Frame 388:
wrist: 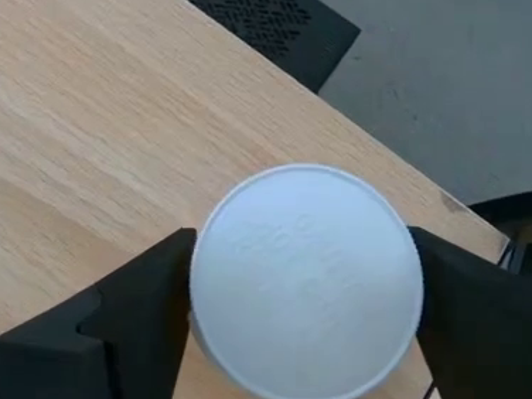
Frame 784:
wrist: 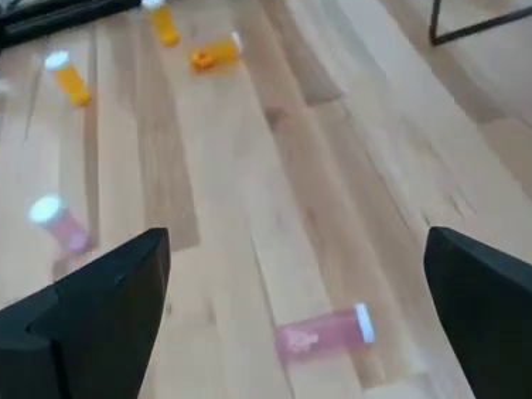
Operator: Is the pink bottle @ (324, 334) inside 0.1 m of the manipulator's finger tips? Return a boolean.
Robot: false
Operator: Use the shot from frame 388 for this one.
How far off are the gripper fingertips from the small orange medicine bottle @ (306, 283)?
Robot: 0.027 m
